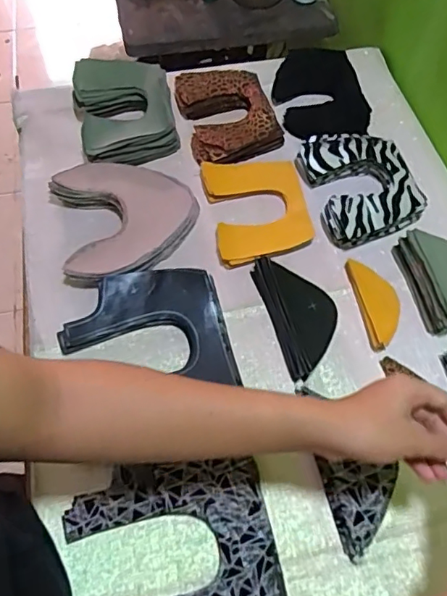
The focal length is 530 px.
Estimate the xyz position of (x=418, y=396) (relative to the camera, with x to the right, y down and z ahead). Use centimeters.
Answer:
(14.9, 7.2, 43.7)

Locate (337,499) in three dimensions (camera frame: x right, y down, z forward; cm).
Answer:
(10.8, 19.0, 56.1)

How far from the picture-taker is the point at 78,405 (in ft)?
1.25

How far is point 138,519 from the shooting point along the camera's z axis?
0.55 metres

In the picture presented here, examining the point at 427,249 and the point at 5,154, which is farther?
the point at 5,154

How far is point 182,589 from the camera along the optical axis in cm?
53.4

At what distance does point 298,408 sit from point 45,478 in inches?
11.75

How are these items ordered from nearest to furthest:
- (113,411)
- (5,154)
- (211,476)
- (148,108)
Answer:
(113,411) → (211,476) → (148,108) → (5,154)

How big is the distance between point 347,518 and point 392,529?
0.05 metres

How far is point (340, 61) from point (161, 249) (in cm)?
43.9

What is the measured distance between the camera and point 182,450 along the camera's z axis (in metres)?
0.41

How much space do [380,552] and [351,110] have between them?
0.58 m

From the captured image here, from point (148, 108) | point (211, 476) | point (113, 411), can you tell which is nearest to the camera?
point (113, 411)

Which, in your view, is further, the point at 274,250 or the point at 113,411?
the point at 274,250

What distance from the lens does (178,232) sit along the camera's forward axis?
0.66 meters

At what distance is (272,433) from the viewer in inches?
16.13

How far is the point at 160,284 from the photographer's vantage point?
2.055 feet

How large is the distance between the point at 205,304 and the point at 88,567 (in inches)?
11.04

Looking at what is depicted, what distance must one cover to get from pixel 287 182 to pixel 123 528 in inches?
17.65

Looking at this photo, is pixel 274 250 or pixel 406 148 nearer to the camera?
pixel 274 250

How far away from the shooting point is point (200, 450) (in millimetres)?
412

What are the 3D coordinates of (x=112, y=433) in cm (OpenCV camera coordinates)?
(-8.0, 9.4, 39.1)

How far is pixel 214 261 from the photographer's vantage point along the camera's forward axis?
2.439ft
